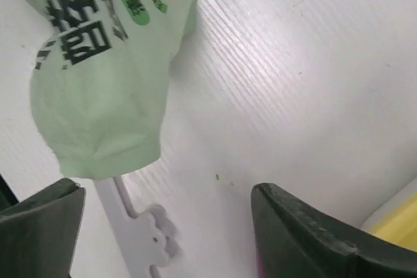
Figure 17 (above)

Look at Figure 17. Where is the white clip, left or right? left
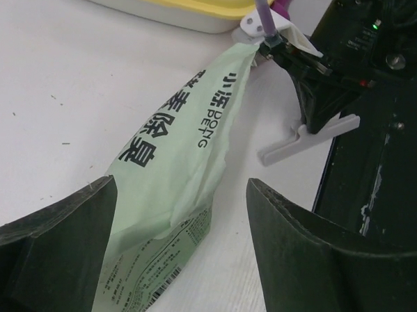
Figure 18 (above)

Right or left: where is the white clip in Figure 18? right
